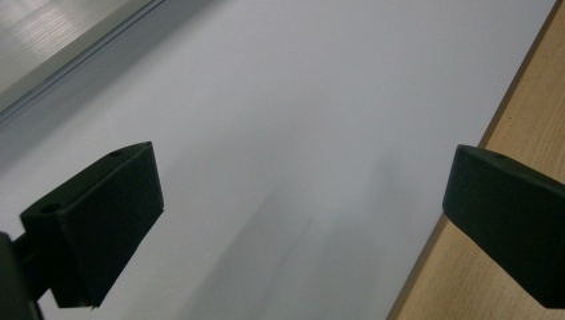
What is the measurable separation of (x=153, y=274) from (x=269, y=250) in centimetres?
5.3

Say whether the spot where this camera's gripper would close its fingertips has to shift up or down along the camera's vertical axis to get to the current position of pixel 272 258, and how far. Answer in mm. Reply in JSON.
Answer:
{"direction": "down", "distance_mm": 41}

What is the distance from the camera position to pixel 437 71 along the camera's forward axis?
0.547ft

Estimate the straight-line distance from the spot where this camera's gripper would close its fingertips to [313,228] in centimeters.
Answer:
3.4

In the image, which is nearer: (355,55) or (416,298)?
(416,298)

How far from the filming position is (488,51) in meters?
0.17

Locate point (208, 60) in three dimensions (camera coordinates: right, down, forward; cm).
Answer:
(-5.0, -6.7, 19.5)

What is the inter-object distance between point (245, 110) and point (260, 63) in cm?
3.8

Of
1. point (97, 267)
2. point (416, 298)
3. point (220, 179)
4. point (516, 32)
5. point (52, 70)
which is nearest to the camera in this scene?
point (97, 267)

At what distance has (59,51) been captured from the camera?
195mm

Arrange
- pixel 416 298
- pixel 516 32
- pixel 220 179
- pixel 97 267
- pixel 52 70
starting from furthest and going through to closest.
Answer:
1. pixel 52 70
2. pixel 516 32
3. pixel 220 179
4. pixel 416 298
5. pixel 97 267

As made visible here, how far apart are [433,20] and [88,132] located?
0.23 m

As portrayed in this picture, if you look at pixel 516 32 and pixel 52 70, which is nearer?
pixel 516 32

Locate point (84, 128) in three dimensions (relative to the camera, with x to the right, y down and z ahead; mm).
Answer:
(-123, -20, 178)

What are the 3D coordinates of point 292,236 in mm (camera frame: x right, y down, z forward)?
(4, 34, 129)

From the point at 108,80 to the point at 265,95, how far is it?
113 mm

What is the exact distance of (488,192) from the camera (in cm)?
7.3

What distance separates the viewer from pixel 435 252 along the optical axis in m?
0.12

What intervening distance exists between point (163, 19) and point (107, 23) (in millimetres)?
39

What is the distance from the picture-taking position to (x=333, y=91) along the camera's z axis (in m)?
0.17

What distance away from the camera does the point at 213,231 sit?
0.14 metres

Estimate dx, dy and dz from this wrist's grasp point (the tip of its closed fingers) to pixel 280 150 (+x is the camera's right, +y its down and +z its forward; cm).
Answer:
(-1.1, -0.7, 4.2)

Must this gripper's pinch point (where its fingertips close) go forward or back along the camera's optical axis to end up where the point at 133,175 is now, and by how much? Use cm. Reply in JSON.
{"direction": "back", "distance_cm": 3.3}

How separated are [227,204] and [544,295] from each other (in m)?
0.12

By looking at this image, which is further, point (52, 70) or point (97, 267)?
point (52, 70)

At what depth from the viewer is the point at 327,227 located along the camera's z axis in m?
0.13

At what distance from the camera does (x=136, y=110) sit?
18.0cm
